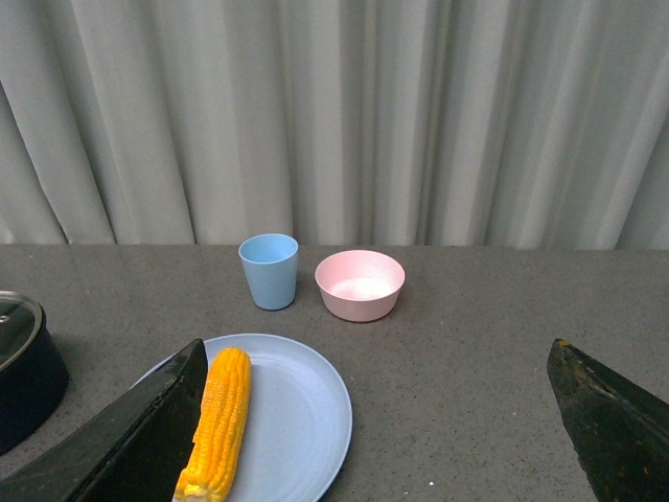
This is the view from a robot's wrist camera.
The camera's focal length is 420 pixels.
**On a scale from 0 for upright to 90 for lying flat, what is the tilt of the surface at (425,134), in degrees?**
2

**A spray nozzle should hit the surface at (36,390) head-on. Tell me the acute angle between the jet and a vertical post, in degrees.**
85

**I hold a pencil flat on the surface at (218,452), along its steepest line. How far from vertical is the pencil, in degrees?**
47

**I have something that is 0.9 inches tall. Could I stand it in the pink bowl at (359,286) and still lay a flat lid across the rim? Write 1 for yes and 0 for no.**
1

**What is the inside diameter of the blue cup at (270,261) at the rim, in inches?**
2.7

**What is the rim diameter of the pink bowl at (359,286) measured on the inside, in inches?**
4.2

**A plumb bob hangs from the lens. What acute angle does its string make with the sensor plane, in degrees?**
30

